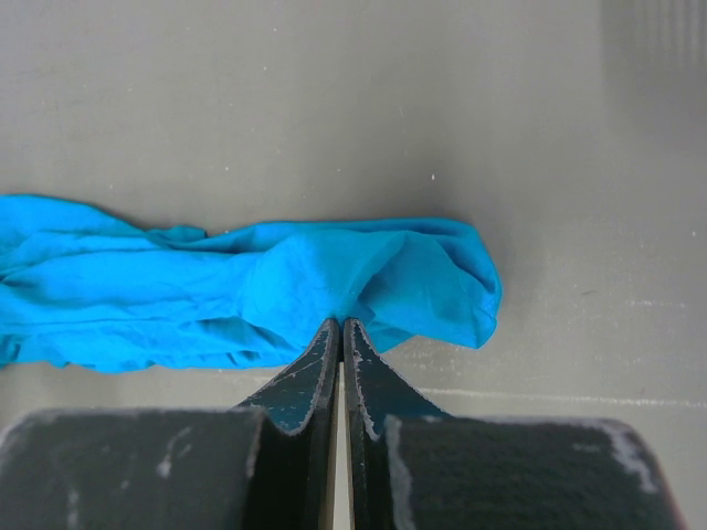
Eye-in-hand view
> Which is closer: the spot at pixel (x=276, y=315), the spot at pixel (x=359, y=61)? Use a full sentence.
Of the spot at pixel (x=276, y=315) and the spot at pixel (x=359, y=61), the one in front from the camera's view is the spot at pixel (x=276, y=315).
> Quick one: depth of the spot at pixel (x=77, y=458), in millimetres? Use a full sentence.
The spot at pixel (x=77, y=458) appears at a camera distance of 31 mm.
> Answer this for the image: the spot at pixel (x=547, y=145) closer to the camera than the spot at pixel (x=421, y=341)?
Yes.
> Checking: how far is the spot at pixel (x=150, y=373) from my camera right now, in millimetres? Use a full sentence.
The spot at pixel (x=150, y=373) lies at roughly 392 mm from the camera.
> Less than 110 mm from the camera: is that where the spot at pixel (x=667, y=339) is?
No.
